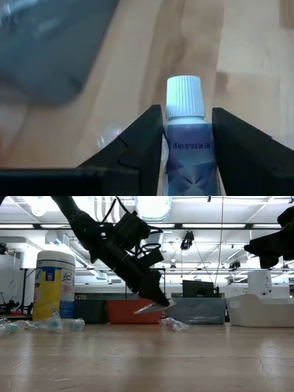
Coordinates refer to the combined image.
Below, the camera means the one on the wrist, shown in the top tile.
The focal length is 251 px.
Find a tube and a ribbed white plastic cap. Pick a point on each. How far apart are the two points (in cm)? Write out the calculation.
Tube: at (188, 163), depth ≈ 8.8 cm
Ribbed white plastic cap: at (184, 96), depth ≈ 10.2 cm
Difference in the image plane ≈ 2.3 cm
Depth difference = 10.2 - 8.8 = 1.4 cm
Straight-line distance = √(difference in the image plane² + depth difference²) = √(2.3² + 1.4²) = 2.7 cm
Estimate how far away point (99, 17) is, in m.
0.24
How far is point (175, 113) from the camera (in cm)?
9.9
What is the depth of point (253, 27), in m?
0.20
